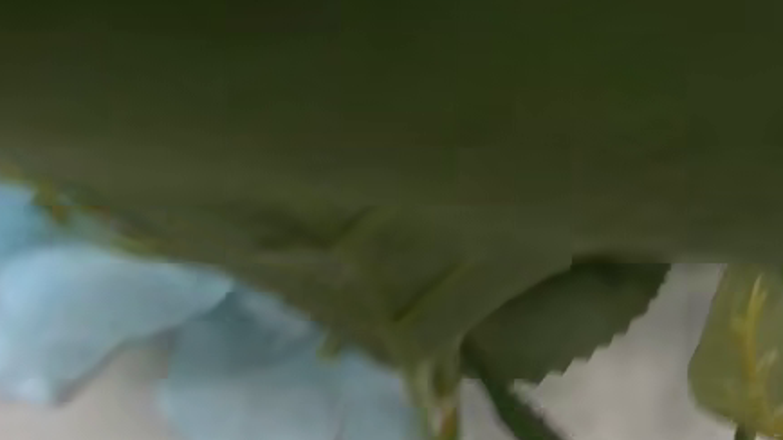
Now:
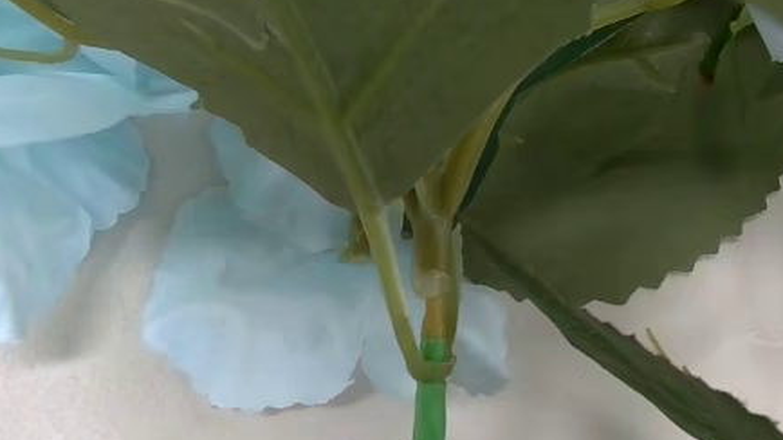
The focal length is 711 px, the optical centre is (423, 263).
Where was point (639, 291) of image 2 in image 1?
[550, 374]
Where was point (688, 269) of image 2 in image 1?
[587, 357]
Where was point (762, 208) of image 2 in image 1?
[643, 311]
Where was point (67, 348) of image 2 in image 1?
[81, 397]
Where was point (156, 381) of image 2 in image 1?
[153, 427]
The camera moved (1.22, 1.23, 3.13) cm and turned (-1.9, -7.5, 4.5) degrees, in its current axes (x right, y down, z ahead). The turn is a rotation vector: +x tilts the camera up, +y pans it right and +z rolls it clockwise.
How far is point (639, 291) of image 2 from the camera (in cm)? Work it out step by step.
In image 1: (550, 374)
Lens distortion: small
Corrected for the turn = (550, 374) rotated by (1.9, 7.5, -4.5) degrees = (656, 339)
Parallax in y = 339 - 291 = 48 px
Pixels from centre = 339 - 263 = 76 px
Depth = (focal length * move down - pixels from centre * move ahead) / parallax = (711 * 1.23 - 76 * 3.13) / 48 = (874.53 - 237.88) / 48 = 636.65 / 48 = 13.3 cm
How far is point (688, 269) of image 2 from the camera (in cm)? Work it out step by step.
In image 1: (587, 357)
Lens distortion: small
Corrected for the turn = (587, 357) rotated by (1.9, 7.5, -4.5) degrees = (694, 319)
Parallax in y = 319 - 269 = 50 px
Pixels from centre = 319 - 263 = 56 px
Depth = (focal length * move down - pixels from centre * move ahead) / parallax = (711 * 1.23 - 56 * 3.13) / 50 = (874.53 - 175.28) / 50 = 699.25 / 50 = 14.0 cm
